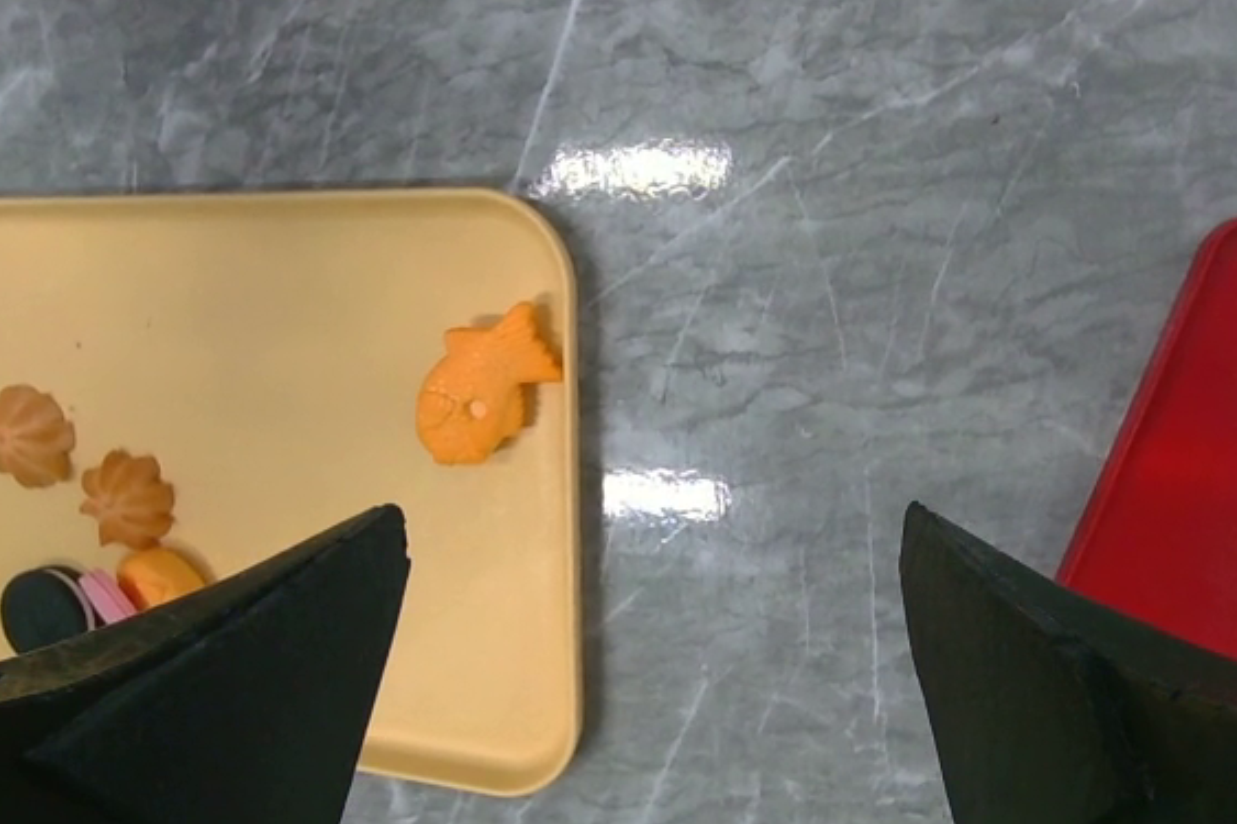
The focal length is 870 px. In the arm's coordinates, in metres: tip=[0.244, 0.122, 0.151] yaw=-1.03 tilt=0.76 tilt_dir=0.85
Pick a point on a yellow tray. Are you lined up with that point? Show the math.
Yellow tray: at (249, 339)
Going straight down, the gripper lands at: (784, 412)
Offset right in the picture ≈ -0.206 m
Offset up in the picture ≈ 0.021 m
Picture right, in the arm's axes = (cos(yaw), sin(yaw)) = (cos(-1.03), sin(-1.03)) = (0.515, -0.857)
Picture up, in the arm's axes = (-sin(yaw), cos(yaw)) = (0.857, 0.515)
Move = offset right × picture right + offset up × picture up = -0.206 × (0.515, -0.857) + 0.021 × (0.857, 0.515) = (-0.088, 0.187) m
Target = tip + move = (0.244, 0.122) + (-0.088, 0.187) = (0.156, 0.309) m
Length of the move = √((-0.088)² + 0.187²) = 0.207 m
Lined up (within 0.02 m)? 0.207 ≥ 0.02, so no
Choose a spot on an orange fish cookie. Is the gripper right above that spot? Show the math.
Orange fish cookie: at (469, 401)
Going straight down, the gripper lands at: (784, 412)
Offset right in the picture ≈ -0.104 m
Offset up in the picture ≈ 0.003 m
Picture right, in the arm's axes = (cos(yaw), sin(yaw)) = (cos(-1.03), sin(-1.03)) = (0.515, -0.857)
Picture up, in the arm's axes = (-sin(yaw), cos(yaw)) = (0.857, 0.515)
Move = offset right × picture right + offset up × picture up = -0.104 × (0.515, -0.857) + 0.003 × (0.857, 0.515) = (-0.051, 0.091) m
Target = tip + move = (0.244, 0.122) + (-0.051, 0.091) = (0.193, 0.213) m
Length of the move = √((-0.051)² + 0.091²) = 0.104 m
Lined up (within 0.02 m)? 0.104 ≥ 0.02, so no
